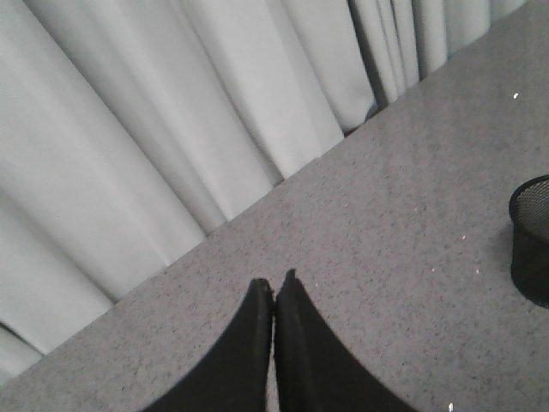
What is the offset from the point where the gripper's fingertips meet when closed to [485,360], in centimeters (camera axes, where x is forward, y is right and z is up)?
(27.2, 19.1, -12.3)

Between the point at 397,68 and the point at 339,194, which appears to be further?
the point at 397,68

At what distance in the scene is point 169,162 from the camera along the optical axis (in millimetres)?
574

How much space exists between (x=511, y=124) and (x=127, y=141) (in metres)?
0.52

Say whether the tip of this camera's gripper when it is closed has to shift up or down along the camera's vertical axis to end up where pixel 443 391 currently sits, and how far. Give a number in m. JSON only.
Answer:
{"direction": "down", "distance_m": 0.148}

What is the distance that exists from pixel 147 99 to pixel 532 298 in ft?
1.52

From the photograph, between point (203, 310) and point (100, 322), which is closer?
point (203, 310)

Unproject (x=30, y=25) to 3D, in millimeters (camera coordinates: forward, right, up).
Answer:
(409, -234, 157)

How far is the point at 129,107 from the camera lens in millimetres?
519

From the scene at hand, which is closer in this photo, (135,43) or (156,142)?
(135,43)

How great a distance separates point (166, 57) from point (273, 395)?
1.262 ft

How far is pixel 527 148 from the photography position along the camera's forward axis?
1.839ft

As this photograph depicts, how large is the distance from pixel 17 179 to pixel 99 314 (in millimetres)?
215

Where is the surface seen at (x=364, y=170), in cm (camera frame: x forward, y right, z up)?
(63.5, 13.4, 2.8)

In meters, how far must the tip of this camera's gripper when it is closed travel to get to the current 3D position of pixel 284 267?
0.44

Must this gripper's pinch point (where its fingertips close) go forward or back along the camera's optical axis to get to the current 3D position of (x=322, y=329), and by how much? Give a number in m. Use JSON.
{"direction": "back", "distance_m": 0.030}

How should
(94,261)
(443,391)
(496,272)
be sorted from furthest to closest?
1. (94,261)
2. (496,272)
3. (443,391)

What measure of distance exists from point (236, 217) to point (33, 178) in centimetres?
27.4

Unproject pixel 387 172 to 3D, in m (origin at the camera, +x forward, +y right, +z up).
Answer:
(0.616, 0.163, 0.025)

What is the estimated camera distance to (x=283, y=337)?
92 millimetres

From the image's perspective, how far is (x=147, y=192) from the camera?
543mm

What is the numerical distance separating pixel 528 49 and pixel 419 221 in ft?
1.37

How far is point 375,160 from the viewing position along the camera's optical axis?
64.2 centimetres

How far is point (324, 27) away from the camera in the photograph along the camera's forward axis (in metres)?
0.64

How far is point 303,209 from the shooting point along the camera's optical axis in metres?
0.61

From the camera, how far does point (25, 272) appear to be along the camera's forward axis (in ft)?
1.65

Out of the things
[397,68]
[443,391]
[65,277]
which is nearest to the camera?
[443,391]
